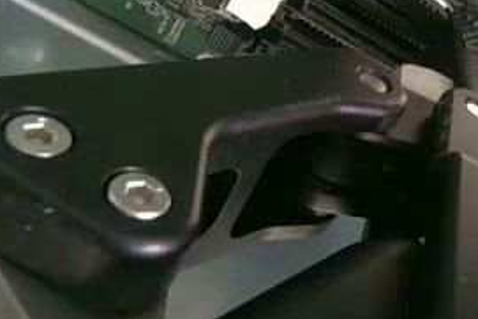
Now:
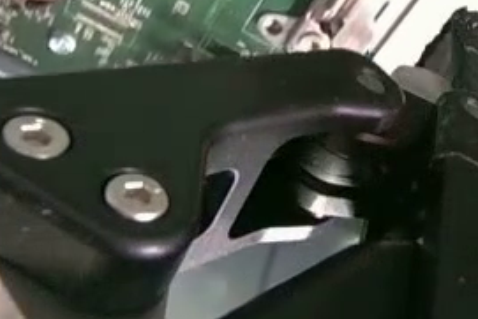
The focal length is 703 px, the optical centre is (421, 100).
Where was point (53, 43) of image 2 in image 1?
out of view
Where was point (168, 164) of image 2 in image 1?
on the gripper
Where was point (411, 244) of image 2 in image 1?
on the gripper
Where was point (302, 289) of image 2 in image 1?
on the gripper
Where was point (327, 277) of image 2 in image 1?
on the gripper
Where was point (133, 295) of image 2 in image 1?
on the gripper
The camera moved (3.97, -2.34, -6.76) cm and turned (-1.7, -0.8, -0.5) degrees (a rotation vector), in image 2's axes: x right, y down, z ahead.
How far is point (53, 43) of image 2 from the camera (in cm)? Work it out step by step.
Match in image 1: out of view, so can't triangulate
Depth by eye ≈ 21.6 cm
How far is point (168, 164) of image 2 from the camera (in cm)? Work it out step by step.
Match in image 1: it moves with the camera, so can't triangulate
Depth by eye ≈ 7.6 cm
